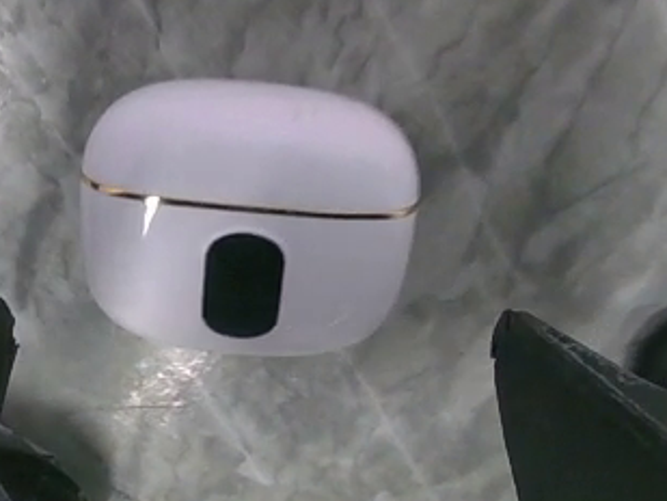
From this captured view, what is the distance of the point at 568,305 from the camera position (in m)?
0.16

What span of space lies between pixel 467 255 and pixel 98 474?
8.8cm

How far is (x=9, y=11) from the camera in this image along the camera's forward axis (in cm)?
13.3

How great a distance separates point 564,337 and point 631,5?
0.06 metres

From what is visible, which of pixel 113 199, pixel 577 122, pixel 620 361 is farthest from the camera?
pixel 620 361

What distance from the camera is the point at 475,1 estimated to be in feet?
0.45

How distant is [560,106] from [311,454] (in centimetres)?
8.5

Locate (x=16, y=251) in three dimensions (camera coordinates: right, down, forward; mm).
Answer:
(-58, 0, 151)

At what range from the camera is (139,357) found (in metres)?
0.16

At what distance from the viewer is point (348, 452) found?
176 mm

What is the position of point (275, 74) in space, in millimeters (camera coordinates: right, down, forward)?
(-10, -29, 141)

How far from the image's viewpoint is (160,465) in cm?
17.4

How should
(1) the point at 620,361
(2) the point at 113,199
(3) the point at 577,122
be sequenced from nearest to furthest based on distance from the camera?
(2) the point at 113,199, (3) the point at 577,122, (1) the point at 620,361

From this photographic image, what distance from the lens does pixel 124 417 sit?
0.553ft

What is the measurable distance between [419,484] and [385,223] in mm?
75

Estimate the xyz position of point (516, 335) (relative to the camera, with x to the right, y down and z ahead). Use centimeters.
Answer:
(2.9, 1.3, 13.6)

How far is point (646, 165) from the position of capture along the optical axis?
0.15 metres

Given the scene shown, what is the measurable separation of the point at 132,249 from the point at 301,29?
4.5cm

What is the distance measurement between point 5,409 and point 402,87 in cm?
10.0

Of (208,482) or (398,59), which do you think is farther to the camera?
(208,482)

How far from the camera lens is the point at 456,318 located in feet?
0.54

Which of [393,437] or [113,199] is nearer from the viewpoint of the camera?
[113,199]
